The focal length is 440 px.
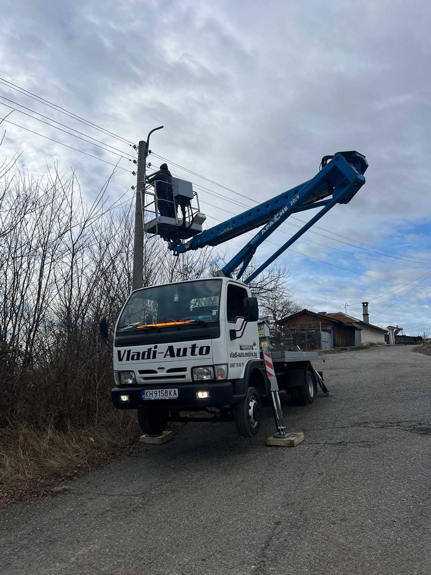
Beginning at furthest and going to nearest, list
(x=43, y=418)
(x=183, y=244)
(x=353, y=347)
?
(x=353, y=347)
(x=183, y=244)
(x=43, y=418)

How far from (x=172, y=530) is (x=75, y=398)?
418cm

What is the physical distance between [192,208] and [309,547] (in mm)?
7682

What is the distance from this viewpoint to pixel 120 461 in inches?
239

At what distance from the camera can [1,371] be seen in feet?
22.9

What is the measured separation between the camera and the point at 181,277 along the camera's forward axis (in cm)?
1224

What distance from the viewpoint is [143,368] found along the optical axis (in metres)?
5.80

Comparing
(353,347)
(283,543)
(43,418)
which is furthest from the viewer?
(353,347)

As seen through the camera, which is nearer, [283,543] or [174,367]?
[283,543]

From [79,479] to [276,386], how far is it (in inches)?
121

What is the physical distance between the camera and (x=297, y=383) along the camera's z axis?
355 inches

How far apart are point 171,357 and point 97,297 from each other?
3628mm

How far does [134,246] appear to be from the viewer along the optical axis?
9.89m

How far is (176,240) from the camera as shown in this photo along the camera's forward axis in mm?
10109

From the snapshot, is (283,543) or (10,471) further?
(10,471)

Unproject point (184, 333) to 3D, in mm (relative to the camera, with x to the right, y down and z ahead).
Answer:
(-397, 596, 5633)

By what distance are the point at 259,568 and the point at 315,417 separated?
16.8 feet

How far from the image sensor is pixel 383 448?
5.67m

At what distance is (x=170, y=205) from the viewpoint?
9.59 metres

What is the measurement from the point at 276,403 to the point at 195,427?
6.54 feet

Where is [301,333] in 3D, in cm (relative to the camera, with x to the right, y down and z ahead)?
(703, 379, 3581)

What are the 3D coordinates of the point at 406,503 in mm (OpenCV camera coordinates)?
(1743, 1966, 3975)

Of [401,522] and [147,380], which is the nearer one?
[401,522]
